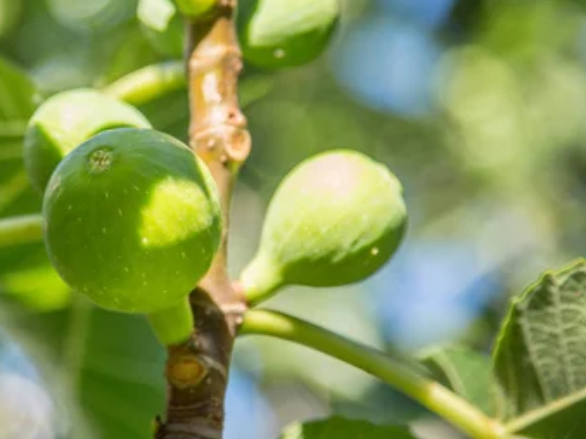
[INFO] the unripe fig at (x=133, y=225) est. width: 3.7 centimetres
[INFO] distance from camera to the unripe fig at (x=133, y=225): 41.8 centimetres
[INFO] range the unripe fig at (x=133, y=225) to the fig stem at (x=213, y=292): 5.1 centimetres
